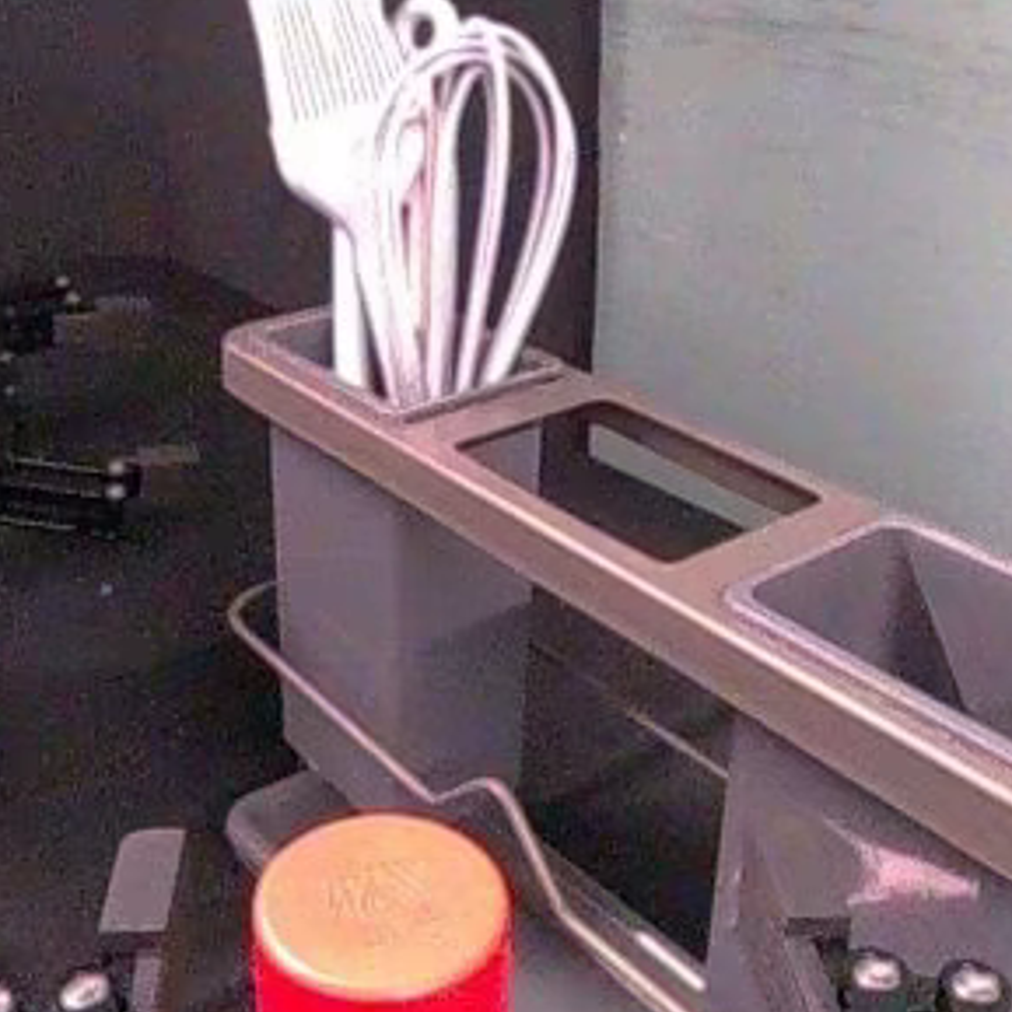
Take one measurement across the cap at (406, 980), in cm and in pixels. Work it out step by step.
Actual size ≈ 2.8 cm
Opposite edges: (253, 980), (509, 980)
Size in the image = 509 − 253 = 256 px
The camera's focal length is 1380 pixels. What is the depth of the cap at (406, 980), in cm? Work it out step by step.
Depth = focal length × actual size ÷ size in the image = 1380 × 2.8 ÷ 256 = 15.1 cm
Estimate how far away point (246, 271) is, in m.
0.989
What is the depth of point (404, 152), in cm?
31.5
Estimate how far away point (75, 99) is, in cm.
89.0
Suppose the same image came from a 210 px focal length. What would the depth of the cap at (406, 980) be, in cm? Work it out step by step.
Depth = focal length × actual size ÷ size in the image = 210 × 2.8 ÷ 256 = 2.3 cm
